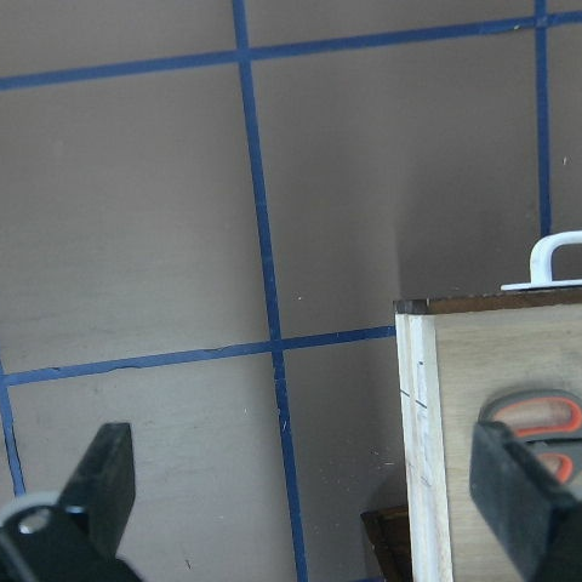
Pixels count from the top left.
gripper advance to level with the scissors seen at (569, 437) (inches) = 8.4
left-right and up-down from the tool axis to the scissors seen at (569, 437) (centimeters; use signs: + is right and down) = [19.4, 10.8]
